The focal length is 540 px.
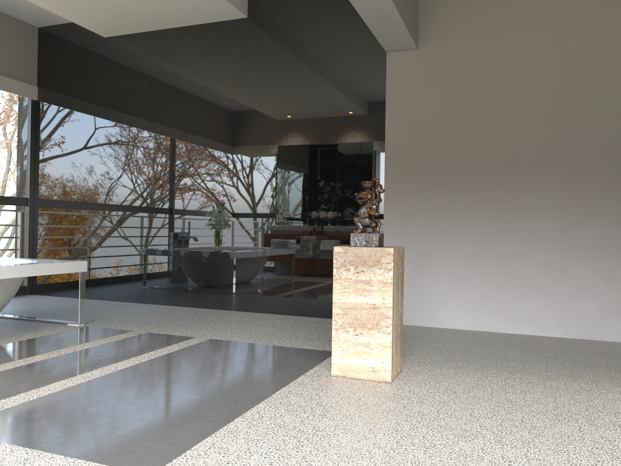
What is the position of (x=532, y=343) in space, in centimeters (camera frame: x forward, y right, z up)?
(386, 160, -83)

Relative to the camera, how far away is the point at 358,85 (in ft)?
15.4

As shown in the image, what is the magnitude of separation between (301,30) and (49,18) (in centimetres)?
289

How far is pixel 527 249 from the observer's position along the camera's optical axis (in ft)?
13.8

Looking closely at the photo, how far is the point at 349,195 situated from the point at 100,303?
2.79 meters

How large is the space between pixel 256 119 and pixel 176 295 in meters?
1.90

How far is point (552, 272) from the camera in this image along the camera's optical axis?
412 centimetres

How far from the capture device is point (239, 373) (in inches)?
114

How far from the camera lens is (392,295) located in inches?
109

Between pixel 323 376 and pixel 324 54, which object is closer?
pixel 323 376

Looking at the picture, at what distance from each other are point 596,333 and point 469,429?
240 centimetres

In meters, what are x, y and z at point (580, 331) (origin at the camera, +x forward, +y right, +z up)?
(4.05, 2.03, -0.78)

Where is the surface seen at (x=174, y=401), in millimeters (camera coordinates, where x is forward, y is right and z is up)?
(2418, -609, -781)

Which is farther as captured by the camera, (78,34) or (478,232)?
(78,34)

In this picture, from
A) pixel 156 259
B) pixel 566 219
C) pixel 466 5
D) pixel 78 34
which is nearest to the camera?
pixel 566 219

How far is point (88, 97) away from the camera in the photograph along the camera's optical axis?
5772 mm

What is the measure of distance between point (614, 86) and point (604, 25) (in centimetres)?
47

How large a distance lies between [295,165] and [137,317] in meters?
1.92

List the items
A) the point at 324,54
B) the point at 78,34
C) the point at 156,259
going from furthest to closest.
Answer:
the point at 78,34
the point at 156,259
the point at 324,54

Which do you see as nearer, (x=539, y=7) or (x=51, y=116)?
(x=539, y=7)

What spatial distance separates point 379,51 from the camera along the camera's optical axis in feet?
15.2

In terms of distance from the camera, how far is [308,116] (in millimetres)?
4858

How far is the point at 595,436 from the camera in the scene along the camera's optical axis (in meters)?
2.09
